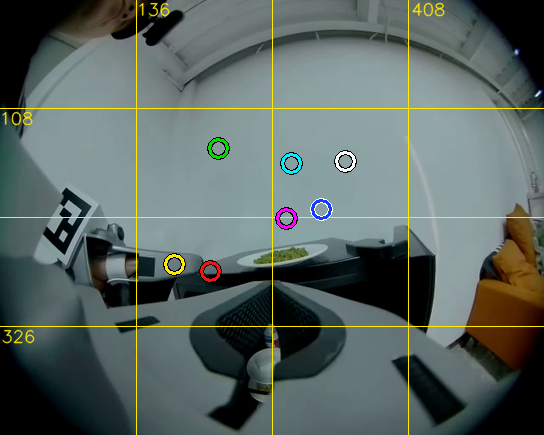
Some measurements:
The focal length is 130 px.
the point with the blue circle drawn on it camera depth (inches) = 18.7
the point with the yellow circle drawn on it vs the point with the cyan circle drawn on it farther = point with the cyan circle drawn on it
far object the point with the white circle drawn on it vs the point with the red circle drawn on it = point with the white circle drawn on it
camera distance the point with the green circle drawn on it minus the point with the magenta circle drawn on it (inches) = 4.9
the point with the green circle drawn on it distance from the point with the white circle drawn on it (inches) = 25.4
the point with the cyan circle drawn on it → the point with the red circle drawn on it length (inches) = 19.3
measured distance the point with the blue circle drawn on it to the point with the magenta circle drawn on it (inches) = 5.5
